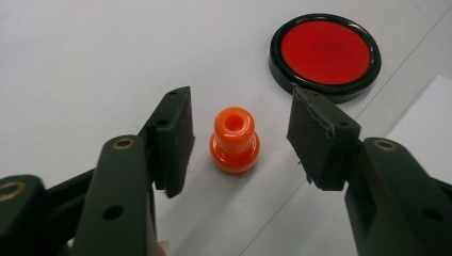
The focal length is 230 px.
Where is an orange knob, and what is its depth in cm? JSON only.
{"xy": [235, 139], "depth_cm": 9.9}
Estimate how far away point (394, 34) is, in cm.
16.7
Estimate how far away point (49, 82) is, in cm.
15.9
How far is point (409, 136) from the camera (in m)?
0.132
